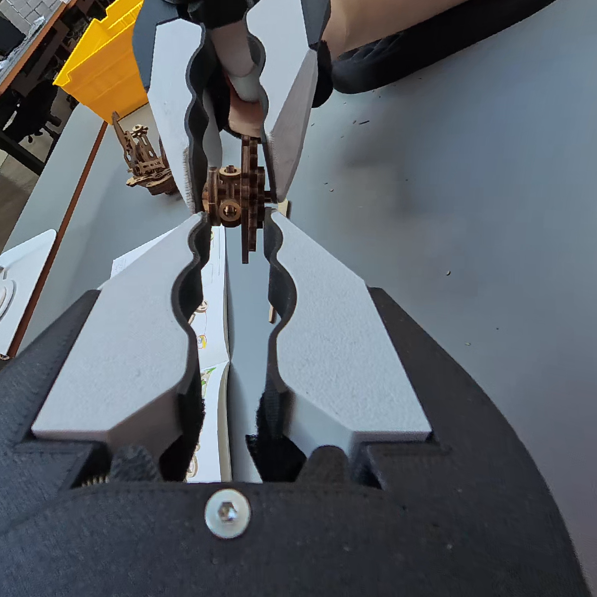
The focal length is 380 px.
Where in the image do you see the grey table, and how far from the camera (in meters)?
(498, 236), 0.219 meters

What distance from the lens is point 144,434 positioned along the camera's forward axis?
67mm

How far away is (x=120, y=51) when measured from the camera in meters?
0.454

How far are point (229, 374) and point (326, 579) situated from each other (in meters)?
0.211

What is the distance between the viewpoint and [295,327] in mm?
86

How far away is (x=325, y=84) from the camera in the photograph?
7.40 inches

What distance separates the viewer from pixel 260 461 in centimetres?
21.8

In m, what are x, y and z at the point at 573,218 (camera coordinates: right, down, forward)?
(0.132, -0.042, 0.207)

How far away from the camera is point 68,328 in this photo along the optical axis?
78mm

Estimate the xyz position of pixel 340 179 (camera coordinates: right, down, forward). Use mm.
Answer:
(29, -92, 287)

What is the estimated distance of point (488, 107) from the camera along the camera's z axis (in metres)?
0.256

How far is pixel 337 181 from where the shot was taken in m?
0.288

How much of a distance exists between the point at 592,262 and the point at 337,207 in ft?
0.459

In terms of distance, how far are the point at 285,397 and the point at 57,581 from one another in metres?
0.041

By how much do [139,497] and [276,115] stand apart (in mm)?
131
